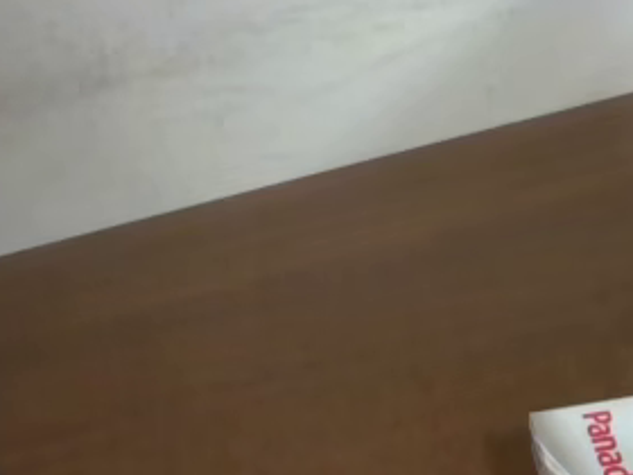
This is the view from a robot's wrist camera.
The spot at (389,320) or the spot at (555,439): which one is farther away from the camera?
spot at (389,320)
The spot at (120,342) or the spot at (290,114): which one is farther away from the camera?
spot at (290,114)
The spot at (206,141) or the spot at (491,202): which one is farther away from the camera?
spot at (206,141)
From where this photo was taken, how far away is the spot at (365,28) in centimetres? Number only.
58.8
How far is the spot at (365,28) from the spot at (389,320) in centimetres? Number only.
26.9
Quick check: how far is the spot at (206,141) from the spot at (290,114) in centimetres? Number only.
7.5
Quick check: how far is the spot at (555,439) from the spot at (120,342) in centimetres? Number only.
30.3
